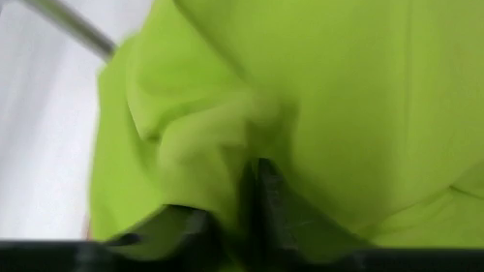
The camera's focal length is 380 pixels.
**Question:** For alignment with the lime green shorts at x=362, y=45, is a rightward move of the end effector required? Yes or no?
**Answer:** Yes.

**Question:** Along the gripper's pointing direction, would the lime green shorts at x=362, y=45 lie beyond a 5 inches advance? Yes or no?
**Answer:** No.

